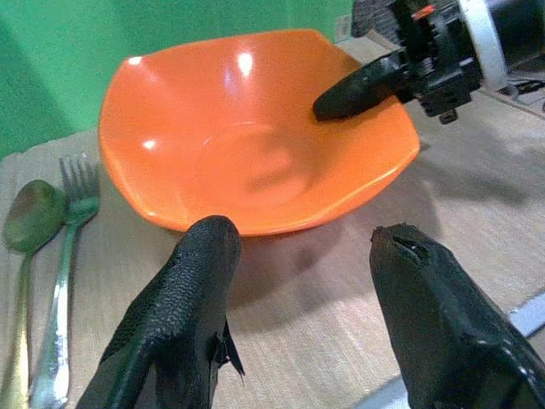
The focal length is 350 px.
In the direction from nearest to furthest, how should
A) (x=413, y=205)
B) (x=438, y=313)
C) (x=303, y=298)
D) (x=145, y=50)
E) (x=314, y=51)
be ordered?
1. (x=438, y=313)
2. (x=303, y=298)
3. (x=413, y=205)
4. (x=314, y=51)
5. (x=145, y=50)

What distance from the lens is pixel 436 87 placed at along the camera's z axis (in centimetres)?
19.2

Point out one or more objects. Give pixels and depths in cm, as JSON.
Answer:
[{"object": "fork", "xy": [65, 257], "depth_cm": 23.3}]

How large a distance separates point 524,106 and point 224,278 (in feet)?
1.034

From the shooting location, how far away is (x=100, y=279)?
0.221 m

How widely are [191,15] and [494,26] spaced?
0.261m

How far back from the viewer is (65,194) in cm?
27.9

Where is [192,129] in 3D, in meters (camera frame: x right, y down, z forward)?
(-0.068, -0.062, 0.285)

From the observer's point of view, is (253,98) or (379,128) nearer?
(379,128)

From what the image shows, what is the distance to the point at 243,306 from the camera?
194mm

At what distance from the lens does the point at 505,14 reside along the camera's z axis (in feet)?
0.549

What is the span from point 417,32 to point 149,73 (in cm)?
19.3

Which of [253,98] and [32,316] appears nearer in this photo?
[32,316]

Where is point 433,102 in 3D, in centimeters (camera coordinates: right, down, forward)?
(9.3, -6.0, 20.1)

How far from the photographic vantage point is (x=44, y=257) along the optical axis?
238mm

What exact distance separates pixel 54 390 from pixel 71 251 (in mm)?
94

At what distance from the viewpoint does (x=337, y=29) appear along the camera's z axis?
41.5 cm

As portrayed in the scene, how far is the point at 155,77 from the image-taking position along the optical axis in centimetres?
27.0
